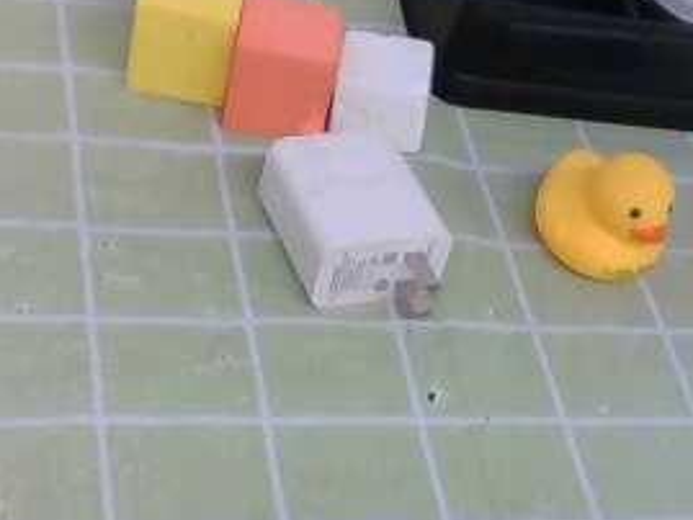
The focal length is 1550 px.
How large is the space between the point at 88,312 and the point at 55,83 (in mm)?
108

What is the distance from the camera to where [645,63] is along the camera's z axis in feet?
1.954

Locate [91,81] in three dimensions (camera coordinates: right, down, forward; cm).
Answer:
(-8.8, -6.2, 55.2)

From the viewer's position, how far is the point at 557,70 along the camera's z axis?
59.1 cm

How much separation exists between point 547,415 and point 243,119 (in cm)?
15.3

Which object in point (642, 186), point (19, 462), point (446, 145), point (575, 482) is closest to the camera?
point (19, 462)

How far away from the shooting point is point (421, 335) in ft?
1.627

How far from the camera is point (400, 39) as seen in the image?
56.1cm

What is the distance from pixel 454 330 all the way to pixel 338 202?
5.6cm

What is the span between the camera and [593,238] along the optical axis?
0.524 m

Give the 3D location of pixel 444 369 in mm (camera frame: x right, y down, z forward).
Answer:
(31, 35, 488)

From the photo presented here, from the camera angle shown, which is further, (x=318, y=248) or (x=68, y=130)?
(x=68, y=130)

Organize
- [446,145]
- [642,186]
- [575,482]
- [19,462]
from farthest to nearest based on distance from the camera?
[446,145]
[642,186]
[575,482]
[19,462]

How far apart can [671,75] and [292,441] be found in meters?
0.239

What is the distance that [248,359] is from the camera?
47.2cm

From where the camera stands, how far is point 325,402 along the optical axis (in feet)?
1.530

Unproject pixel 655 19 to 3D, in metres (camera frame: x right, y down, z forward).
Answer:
(0.124, -0.097, 0.628)

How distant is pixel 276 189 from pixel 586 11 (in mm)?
176

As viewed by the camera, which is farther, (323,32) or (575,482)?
(323,32)

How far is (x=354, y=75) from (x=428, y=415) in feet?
0.438

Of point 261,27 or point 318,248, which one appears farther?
point 261,27

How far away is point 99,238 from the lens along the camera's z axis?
1.628ft

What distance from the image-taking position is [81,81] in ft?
1.806
